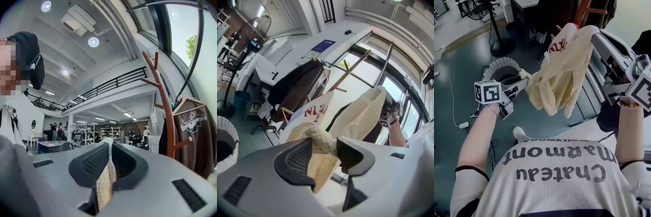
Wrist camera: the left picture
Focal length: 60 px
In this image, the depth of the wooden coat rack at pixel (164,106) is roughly 0.7 feet.
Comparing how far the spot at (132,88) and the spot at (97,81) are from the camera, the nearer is the spot at (132,88).
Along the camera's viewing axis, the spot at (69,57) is 11.6 feet out.
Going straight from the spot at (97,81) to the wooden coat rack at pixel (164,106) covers 13.9 feet.
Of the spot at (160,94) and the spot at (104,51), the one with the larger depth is the spot at (104,51).
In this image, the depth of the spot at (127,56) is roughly 9.9 feet.
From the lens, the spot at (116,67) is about 11.1 feet away.
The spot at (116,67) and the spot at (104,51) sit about 4.7 feet from each other.
